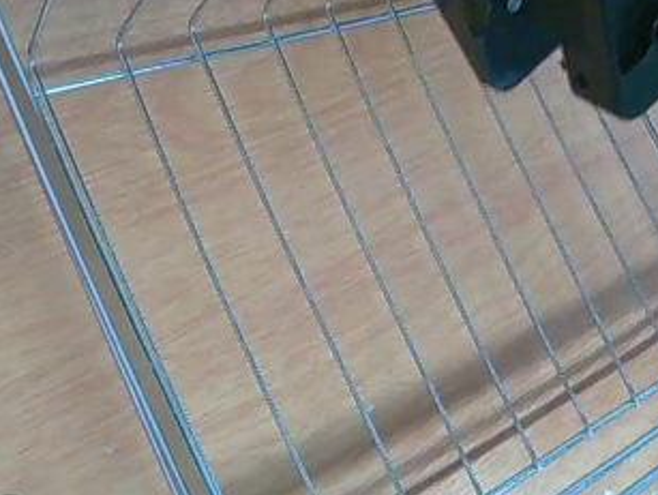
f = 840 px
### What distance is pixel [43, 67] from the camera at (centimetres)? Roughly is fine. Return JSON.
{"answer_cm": 32}

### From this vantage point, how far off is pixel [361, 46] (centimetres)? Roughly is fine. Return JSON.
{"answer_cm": 38}

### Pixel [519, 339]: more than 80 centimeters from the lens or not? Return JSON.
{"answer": false}

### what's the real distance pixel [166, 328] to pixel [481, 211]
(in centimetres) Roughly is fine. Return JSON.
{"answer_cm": 15}

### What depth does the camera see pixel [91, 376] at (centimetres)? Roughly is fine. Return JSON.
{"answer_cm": 29}

